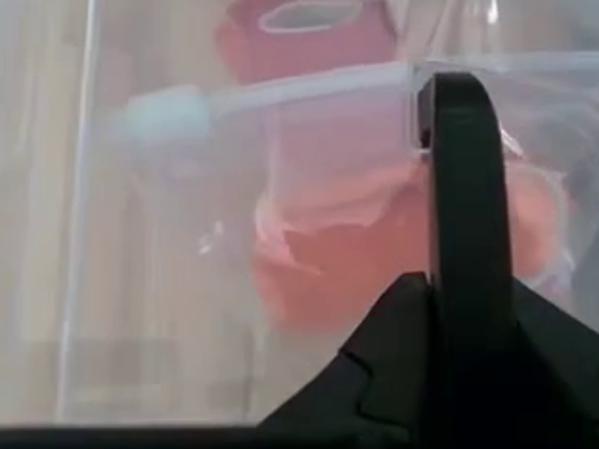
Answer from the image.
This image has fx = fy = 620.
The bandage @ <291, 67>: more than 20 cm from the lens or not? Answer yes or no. Yes
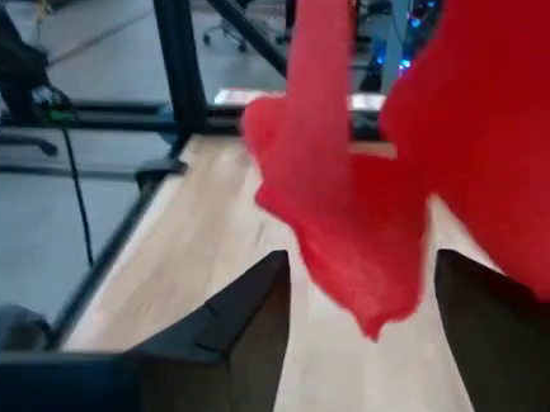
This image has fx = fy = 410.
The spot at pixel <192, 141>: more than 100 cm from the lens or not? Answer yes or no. No
